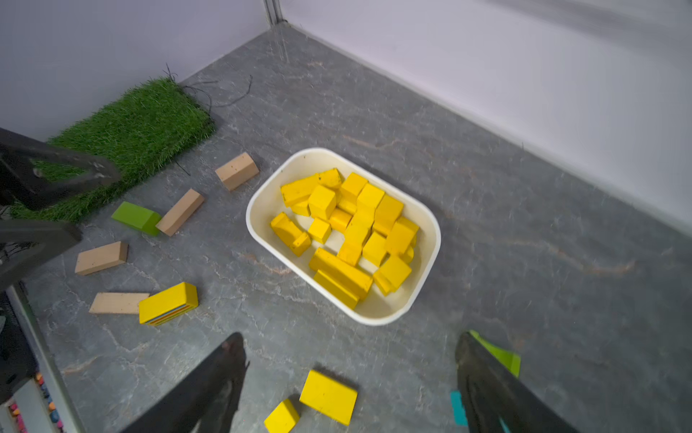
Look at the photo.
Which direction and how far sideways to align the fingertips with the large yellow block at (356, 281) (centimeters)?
1.1 cm to the right.
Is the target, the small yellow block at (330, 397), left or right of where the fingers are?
Left.
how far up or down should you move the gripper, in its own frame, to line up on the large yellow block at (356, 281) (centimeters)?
13.9 cm down.
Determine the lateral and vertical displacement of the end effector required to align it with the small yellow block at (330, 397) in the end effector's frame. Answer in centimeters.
2.0 cm to the left, then 21.1 cm down.
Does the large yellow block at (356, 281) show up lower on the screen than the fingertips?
No.
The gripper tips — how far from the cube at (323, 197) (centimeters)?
Roughly 25.7 cm.
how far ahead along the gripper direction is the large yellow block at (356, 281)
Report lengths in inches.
Roughly 7.6 in.
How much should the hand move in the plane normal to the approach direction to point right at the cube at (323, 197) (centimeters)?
3.6 cm to the left, then 4.8 cm down.
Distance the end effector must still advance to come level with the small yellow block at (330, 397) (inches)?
Roughly 3.8 in.
